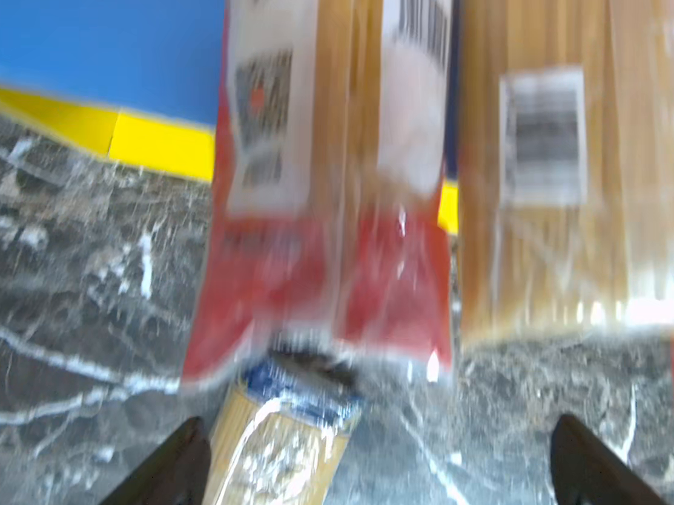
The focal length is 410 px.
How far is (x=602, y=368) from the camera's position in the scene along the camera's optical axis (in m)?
0.289

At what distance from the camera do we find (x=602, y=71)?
0.358 feet

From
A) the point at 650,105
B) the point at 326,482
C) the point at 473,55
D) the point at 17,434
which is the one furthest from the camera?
the point at 17,434

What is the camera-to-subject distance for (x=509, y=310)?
0.122 metres

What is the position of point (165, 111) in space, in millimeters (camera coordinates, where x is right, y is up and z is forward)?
(-59, 46, 144)

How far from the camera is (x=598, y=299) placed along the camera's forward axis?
0.367 ft

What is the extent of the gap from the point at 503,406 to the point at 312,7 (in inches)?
10.65

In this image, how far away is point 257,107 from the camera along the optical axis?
111 mm

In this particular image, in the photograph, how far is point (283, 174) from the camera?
0.108 m

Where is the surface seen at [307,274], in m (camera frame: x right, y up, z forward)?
(-0.007, -0.005, 0.106)

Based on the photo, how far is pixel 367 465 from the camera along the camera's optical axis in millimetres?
281

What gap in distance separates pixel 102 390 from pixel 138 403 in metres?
0.024

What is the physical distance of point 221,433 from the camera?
10.21 inches

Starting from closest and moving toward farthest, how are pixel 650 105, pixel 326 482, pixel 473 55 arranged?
pixel 650 105 < pixel 473 55 < pixel 326 482

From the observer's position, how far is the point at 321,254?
0.348ft

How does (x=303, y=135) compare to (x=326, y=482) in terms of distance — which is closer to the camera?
(x=303, y=135)

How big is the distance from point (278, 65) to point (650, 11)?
0.112 metres

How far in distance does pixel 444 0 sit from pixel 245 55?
0.064 meters

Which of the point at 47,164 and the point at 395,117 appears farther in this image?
the point at 47,164

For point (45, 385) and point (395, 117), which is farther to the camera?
point (45, 385)

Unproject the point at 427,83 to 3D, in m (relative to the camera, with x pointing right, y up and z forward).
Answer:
(0.027, 0.047, 0.115)

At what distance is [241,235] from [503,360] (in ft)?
0.786

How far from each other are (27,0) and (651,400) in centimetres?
40.9
